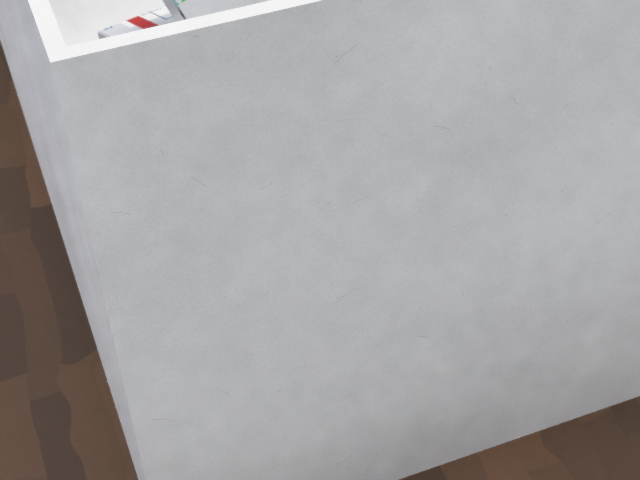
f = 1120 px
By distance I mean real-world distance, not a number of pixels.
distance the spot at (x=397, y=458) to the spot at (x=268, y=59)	196 mm.
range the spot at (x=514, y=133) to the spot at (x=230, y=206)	84 mm.
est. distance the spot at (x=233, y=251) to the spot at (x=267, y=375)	59 mm.
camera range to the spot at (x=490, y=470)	425 mm.
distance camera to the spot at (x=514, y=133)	314 mm.
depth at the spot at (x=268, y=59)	264 mm.
